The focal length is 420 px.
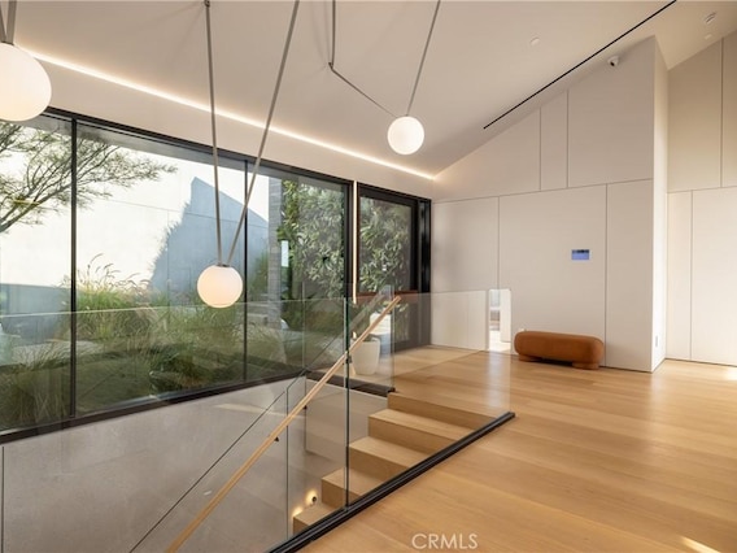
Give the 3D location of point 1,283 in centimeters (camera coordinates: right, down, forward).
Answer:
(-253, 5, 291)

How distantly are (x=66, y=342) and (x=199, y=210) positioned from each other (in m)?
1.96

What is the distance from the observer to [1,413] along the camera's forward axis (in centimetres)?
214

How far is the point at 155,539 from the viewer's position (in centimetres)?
259

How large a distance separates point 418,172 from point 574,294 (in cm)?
303

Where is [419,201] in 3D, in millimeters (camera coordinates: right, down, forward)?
(875, -1276, 7262)

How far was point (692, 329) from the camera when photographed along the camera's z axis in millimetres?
6259

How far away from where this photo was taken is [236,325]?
296 cm

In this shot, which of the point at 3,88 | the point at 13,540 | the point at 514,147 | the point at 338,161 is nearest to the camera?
the point at 3,88

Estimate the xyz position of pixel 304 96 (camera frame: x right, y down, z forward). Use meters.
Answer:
(-0.64, -1.80, 4.26)

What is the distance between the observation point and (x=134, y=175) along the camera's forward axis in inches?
143

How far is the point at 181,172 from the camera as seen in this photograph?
3.97 metres

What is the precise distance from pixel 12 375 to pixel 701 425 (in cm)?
491

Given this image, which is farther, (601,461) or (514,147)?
(514,147)

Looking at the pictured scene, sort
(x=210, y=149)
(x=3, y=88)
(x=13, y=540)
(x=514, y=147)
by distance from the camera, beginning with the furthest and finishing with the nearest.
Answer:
1. (x=514, y=147)
2. (x=210, y=149)
3. (x=13, y=540)
4. (x=3, y=88)

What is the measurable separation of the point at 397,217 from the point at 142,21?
446 centimetres

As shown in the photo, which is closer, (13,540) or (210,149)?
(13,540)

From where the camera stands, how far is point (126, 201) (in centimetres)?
357

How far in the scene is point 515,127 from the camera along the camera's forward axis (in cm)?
649

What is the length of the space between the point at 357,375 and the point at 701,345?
19.6 ft

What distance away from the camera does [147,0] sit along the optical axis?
2.79m

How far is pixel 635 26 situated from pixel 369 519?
19.1 feet

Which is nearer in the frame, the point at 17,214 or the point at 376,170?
the point at 17,214
